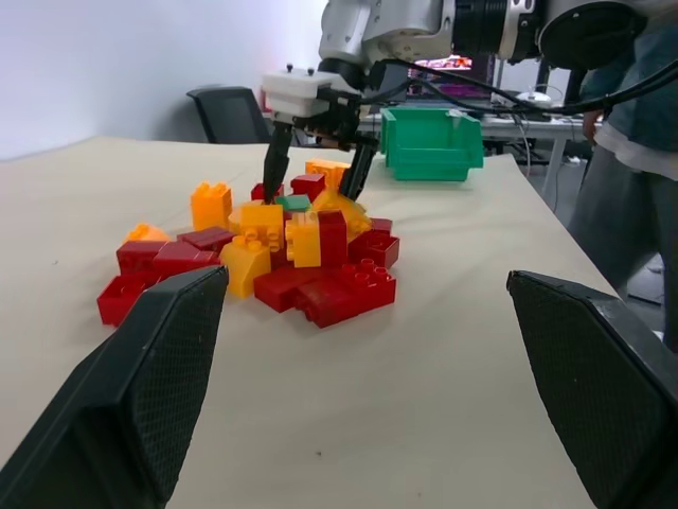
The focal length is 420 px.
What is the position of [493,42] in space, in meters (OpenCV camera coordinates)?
(0.120, -0.165, 0.321)

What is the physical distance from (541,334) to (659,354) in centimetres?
2.5

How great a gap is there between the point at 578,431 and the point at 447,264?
0.29m

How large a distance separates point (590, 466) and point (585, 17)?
1.059ft

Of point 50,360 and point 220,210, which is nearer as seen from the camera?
point 50,360

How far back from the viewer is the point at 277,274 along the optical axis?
0.30 m

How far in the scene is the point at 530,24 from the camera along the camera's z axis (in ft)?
1.02

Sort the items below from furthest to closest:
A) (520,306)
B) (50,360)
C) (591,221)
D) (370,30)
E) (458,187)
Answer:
(591,221)
(458,187)
(370,30)
(50,360)
(520,306)

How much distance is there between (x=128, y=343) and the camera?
0.07 m

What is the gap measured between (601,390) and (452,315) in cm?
22.2

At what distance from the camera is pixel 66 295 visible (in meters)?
0.30

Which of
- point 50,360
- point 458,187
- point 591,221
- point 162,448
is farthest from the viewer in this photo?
point 591,221

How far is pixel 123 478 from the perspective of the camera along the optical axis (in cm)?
6.0

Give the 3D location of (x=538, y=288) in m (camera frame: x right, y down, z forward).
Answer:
(0.043, 0.007, 0.090)

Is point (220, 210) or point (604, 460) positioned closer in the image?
point (604, 460)

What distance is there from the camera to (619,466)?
0.06 metres

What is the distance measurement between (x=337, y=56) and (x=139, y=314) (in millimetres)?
311

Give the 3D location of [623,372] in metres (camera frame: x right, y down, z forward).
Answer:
(0.044, 0.018, 0.063)

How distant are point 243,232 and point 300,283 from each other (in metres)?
0.06

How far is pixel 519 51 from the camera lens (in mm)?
322

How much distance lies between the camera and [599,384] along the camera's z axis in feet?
0.23

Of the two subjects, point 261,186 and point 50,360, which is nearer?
point 50,360

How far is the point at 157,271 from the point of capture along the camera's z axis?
0.28 metres
